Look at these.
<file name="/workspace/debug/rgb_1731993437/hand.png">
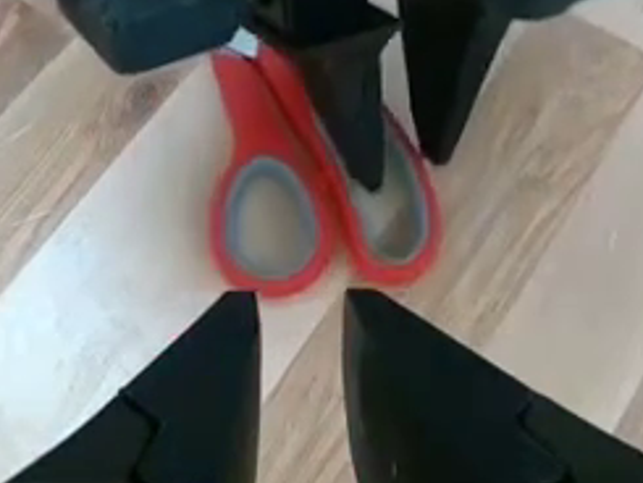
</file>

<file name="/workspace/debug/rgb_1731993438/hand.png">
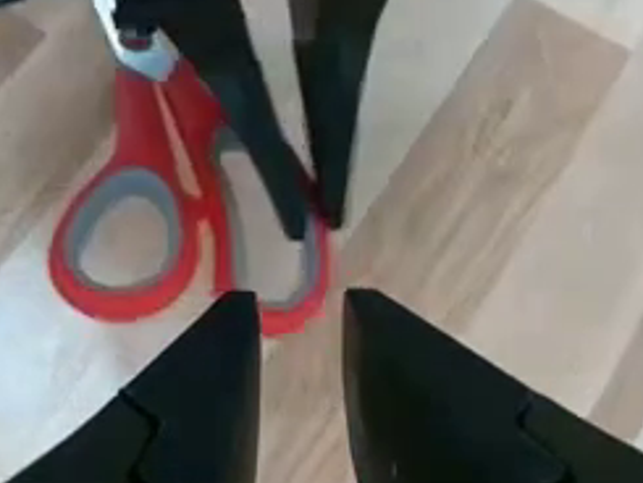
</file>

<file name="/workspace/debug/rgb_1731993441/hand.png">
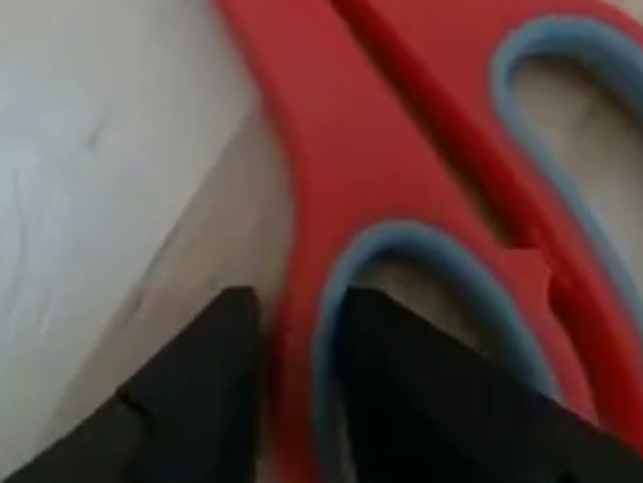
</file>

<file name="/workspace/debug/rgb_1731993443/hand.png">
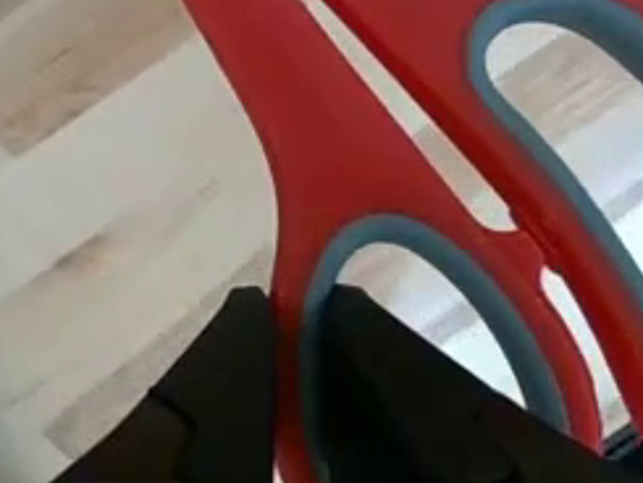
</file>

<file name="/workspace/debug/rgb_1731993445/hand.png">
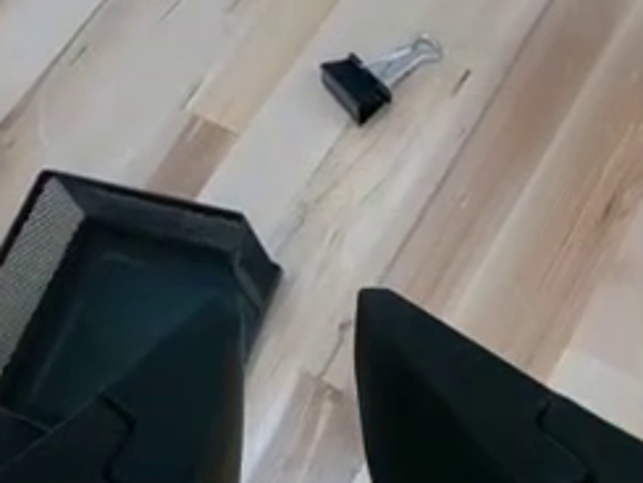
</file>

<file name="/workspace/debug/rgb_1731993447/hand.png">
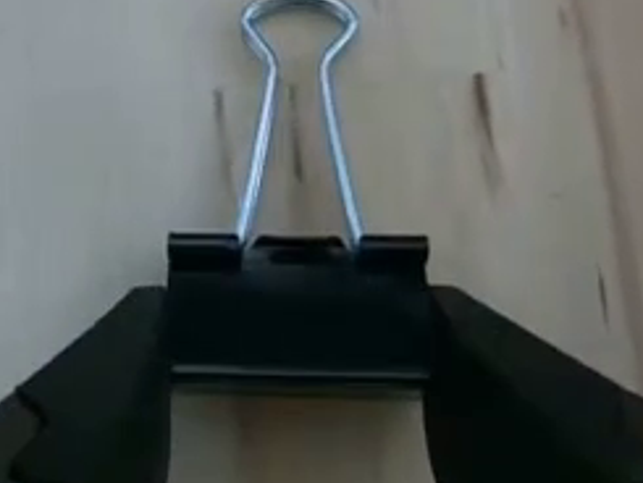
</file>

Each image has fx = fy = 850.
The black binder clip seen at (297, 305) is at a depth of 0.10 m.
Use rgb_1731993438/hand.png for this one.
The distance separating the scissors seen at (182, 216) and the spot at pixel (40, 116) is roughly 0.06 m.
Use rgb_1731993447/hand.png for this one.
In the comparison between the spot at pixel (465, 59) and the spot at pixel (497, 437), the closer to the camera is the spot at pixel (497, 437).
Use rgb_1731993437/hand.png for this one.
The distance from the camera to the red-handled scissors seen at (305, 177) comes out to 0.29 m.
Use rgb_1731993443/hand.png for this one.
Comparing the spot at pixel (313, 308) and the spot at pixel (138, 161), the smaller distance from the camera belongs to the spot at pixel (313, 308).
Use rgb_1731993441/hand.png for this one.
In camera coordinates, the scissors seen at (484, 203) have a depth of 0.10 m.
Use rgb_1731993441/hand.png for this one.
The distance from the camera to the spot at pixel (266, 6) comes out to 0.09 m.
